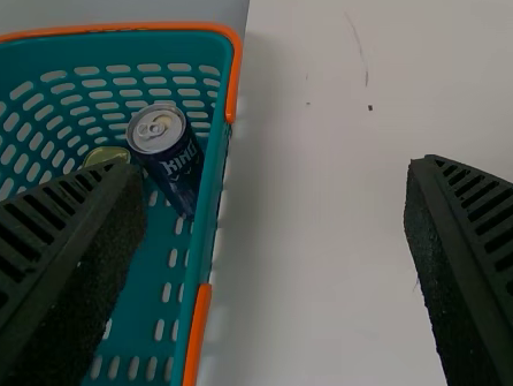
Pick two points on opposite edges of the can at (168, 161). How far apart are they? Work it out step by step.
Real size ≈ 5.2 cm
Edges: (151, 174), (196, 140)
Size in the image = √((196 - 151)² + (174 - 140)²) = 56 px
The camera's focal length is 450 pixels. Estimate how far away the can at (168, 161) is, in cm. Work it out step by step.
Distance from the camera = focal length · real size / size in the image = 450 · 5.2 / 56 = 41.8 cm
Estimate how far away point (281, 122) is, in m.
0.41
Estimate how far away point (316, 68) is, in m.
0.45
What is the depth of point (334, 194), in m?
0.37
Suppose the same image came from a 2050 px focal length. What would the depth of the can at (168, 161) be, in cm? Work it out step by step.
Distance from the camera = focal length · real size / size in the image = 2050 · 5.2 / 56 = 190.4 cm
